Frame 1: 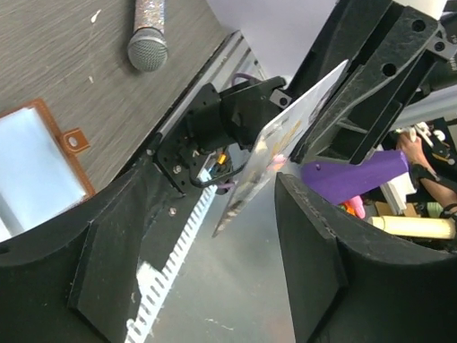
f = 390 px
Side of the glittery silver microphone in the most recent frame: left.
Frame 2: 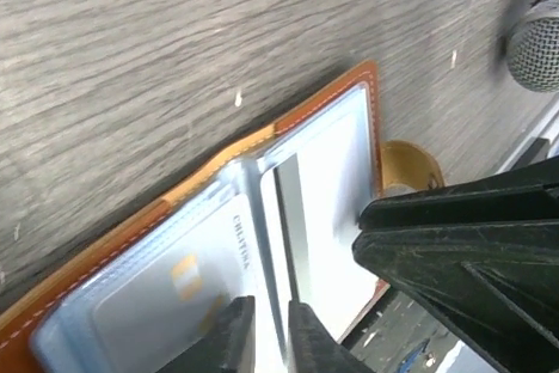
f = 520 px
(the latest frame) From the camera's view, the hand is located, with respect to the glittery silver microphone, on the left.
